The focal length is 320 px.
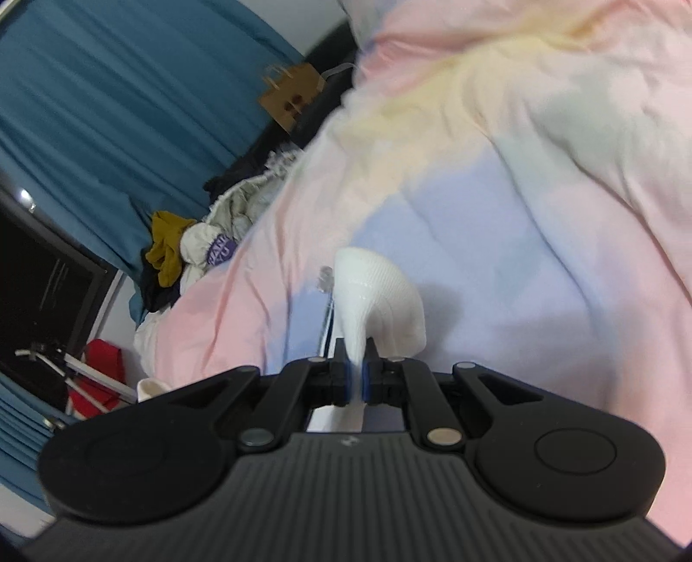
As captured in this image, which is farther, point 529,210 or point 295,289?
point 295,289

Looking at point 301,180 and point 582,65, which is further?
point 301,180

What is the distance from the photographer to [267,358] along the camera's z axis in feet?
1.04

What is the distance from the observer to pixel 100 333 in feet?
3.94

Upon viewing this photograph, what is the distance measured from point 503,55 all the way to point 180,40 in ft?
5.33

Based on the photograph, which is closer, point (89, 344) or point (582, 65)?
point (582, 65)

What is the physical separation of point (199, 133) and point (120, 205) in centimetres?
50.6

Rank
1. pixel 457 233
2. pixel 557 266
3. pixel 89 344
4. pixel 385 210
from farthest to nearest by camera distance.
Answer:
pixel 89 344 → pixel 385 210 → pixel 457 233 → pixel 557 266

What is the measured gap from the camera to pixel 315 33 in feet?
4.50

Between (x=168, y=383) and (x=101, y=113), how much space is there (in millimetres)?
1408

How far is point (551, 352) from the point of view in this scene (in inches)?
6.59

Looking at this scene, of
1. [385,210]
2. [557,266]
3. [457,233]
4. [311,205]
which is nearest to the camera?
[557,266]

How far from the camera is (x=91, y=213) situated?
1044 millimetres

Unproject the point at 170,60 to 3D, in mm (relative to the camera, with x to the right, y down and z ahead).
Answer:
(-904, -1047, 1152)

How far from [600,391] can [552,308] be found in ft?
0.21

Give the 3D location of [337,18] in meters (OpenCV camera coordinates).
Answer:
(-0.079, -1.256, 1.240)

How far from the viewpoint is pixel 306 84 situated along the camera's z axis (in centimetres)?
126.7

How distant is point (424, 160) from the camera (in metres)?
0.33

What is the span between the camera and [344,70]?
0.90m

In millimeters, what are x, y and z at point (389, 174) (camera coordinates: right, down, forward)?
(41, -111, 356)

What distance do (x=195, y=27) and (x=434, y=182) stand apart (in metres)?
1.73

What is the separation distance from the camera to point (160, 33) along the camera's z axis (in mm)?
1072

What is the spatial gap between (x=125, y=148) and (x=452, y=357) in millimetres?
1573
